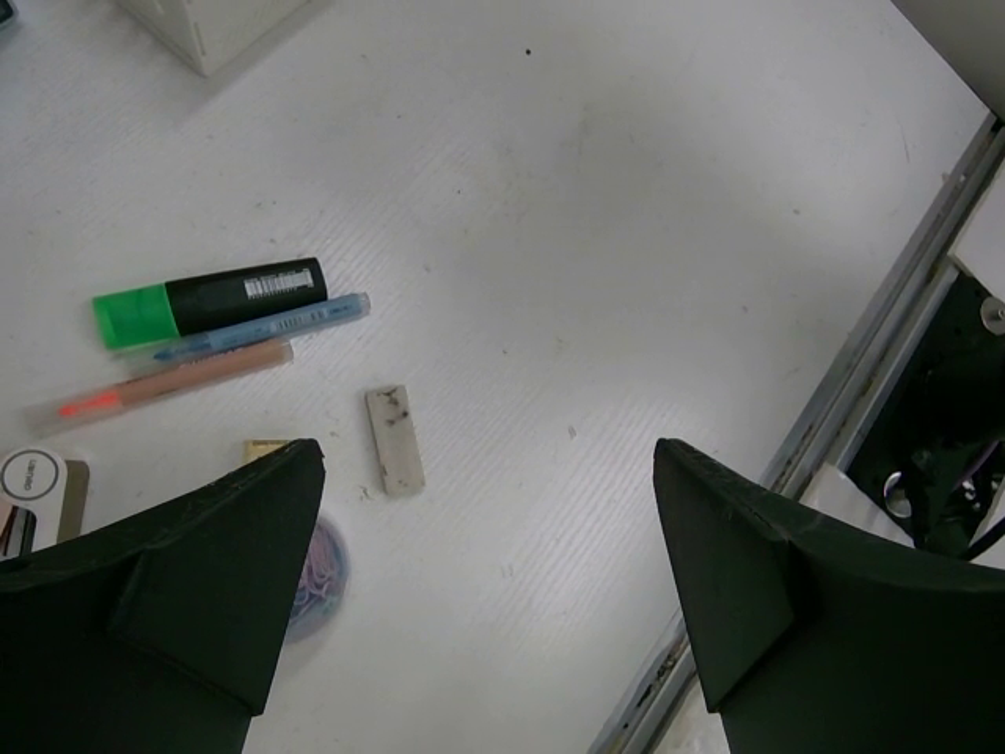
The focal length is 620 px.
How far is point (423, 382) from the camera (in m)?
0.334
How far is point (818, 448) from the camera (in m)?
0.402
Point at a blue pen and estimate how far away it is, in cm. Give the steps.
Pixel: (267, 327)
Opposite edges: (155, 359), (369, 303)
Size in pixels = sqrt((369 - 155)**2 + (359 - 303)**2) = 221 px
Real size ~ 10.6 cm
Depth = focal length * real size / size in pixels = 620 * 10.6 / 221 = 29.7 cm
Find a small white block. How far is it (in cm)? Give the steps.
Pixel: (394, 442)
Opposite edges: (383, 387), (406, 496)
Size in pixels = sqrt((406 - 383)**2 + (496 - 387)**2) = 111 px
Real size ~ 5.8 cm
Depth = focal length * real size / size in pixels = 620 * 5.8 / 111 = 32.4 cm
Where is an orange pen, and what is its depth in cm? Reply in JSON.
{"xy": [165, 382], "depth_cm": 29.0}
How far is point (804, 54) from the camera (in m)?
0.455
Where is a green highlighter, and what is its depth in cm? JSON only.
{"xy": [204, 299], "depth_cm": 29.5}
